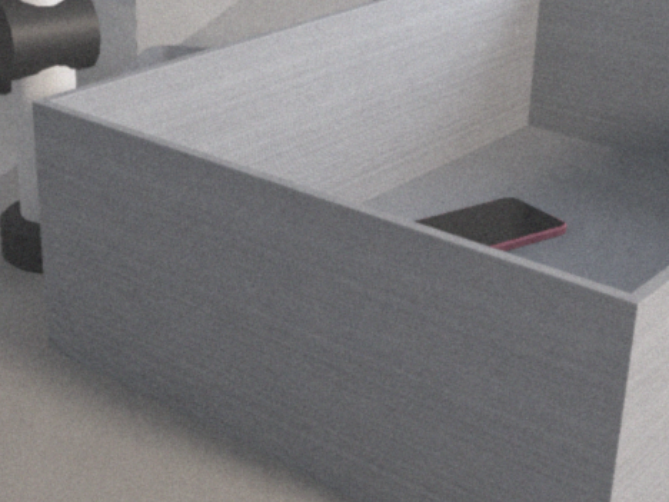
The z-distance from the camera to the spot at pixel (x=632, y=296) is 57.7 cm.
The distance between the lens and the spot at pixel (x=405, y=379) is 67.1 cm.
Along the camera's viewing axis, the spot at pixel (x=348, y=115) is 104.4 cm out.
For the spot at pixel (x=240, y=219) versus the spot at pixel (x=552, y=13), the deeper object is the spot at pixel (x=552, y=13).
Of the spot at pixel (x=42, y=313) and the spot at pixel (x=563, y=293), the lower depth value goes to the spot at pixel (x=563, y=293).
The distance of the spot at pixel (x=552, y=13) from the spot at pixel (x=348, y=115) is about 28.9 cm.
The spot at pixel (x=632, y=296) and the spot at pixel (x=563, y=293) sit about 3.1 cm from each other.
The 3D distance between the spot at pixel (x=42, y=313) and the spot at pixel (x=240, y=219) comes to 25.7 cm.
